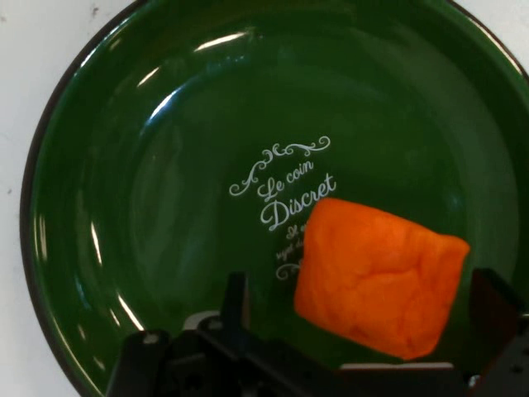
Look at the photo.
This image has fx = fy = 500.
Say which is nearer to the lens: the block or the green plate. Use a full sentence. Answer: Of the block and the green plate, the shallower in depth is the block.
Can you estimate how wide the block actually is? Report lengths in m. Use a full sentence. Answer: The block is roughly 0.056 metres across.
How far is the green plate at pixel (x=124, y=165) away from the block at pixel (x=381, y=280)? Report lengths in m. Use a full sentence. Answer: The estimated distance from the block to the green plate is 0.128 metres.
